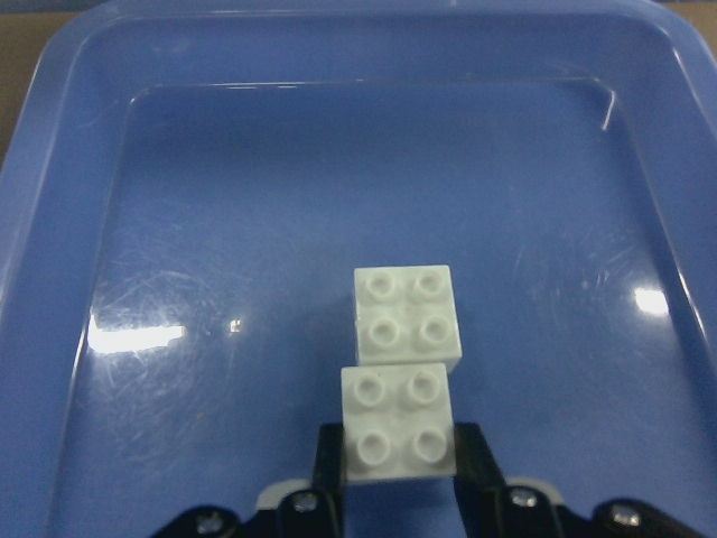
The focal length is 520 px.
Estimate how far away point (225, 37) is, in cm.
21.6
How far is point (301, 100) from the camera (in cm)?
23.0
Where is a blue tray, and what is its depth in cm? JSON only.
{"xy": [215, 156], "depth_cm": 21.5}
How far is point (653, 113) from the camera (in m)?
0.217
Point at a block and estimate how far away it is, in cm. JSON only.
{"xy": [397, 406], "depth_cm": 14.7}
